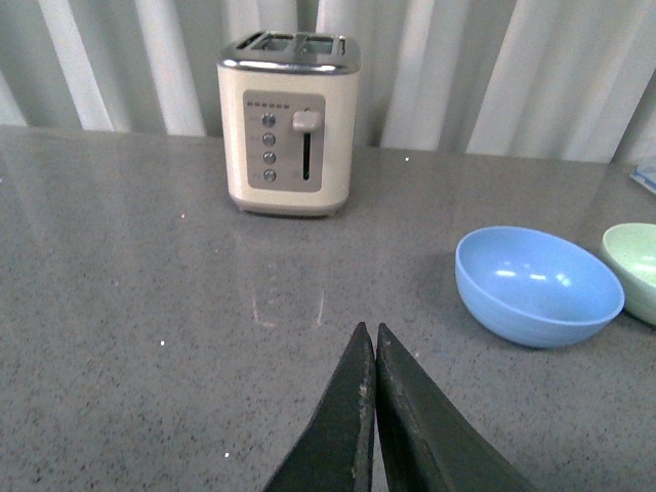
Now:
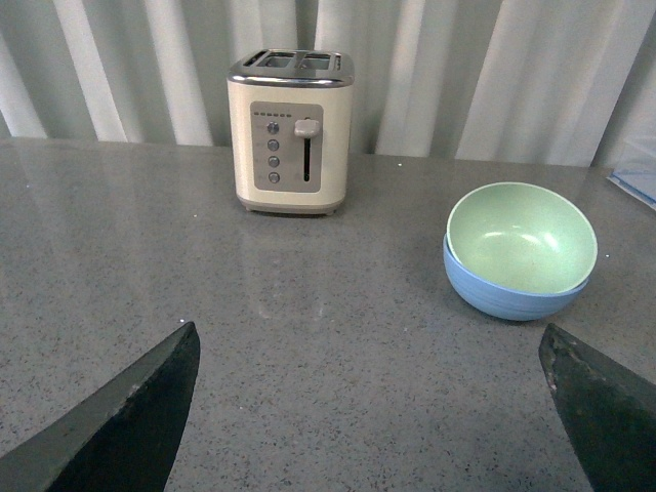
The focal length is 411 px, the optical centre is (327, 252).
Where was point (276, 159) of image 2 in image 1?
[272, 155]
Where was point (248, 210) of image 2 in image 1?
[241, 210]
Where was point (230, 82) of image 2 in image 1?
[220, 68]
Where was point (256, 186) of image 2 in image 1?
[250, 184]
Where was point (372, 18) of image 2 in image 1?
out of view
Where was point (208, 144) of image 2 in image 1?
[200, 134]
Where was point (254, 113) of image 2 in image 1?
[248, 103]
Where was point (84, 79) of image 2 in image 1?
[65, 62]
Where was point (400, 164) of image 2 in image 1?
[407, 159]
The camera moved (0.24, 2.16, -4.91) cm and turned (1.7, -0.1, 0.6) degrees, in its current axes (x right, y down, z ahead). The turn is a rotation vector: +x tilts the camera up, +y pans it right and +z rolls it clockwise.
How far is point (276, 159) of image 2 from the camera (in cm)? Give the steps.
Match in image 1: (272, 155)
Lens distortion: small
Without the rotation = (272, 155) rotated by (-1.7, 0.1, -0.6) degrees = (272, 168)
Shift in y = 168 − 159 = 9 px, too small to triangulate
Estimated depth ≈ 49.6 cm
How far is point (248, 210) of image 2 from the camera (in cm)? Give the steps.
Match in image 1: (241, 210)
Lens distortion: small
Without the rotation = (241, 210) rotated by (-1.7, 0.1, -0.6) degrees = (242, 223)
Shift in y = 223 − 210 = 13 px
Pixels from centre = 223 − 252 = -29 px
Depth = (focal length × move down − pixels from centre × move ahead) / shift = (411 × 2.16 − (-29) × (-4.91)) / 13 = (887.76 − 142.39) / 13 = 745.37 / 13 = 57.3 cm
